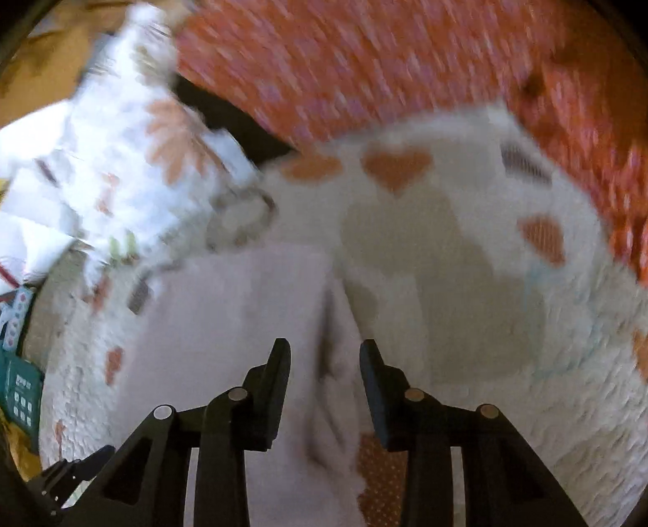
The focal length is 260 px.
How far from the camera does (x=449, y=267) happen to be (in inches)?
7.67

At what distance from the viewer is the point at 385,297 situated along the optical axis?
0.655 feet

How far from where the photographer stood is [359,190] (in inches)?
10.69

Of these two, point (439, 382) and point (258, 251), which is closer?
point (439, 382)

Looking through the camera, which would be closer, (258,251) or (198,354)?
(198,354)

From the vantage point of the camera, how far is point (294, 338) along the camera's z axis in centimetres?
17.8

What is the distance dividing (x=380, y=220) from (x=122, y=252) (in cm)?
43.5

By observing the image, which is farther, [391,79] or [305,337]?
[391,79]

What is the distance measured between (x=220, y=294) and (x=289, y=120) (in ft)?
0.994

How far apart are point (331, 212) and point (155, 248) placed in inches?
11.59

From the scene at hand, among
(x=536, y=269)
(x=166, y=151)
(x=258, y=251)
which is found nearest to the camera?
(x=536, y=269)

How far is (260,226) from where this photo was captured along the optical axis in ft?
0.947

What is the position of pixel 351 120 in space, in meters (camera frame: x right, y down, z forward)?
(0.045, -0.237, 0.374)

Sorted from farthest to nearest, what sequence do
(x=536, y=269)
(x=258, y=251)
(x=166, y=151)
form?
(x=166, y=151)
(x=258, y=251)
(x=536, y=269)

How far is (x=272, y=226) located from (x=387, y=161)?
0.159 metres

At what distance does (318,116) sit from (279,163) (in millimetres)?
104

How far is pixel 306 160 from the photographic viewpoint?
347 mm

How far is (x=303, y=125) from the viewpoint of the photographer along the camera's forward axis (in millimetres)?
380

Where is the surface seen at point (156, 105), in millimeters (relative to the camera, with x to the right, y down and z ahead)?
(-234, -227, 252)

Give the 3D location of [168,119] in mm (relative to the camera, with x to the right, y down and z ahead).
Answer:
(-218, -208, 270)

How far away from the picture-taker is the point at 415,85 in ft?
1.045

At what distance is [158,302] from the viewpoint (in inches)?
9.95

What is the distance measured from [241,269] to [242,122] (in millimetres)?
267
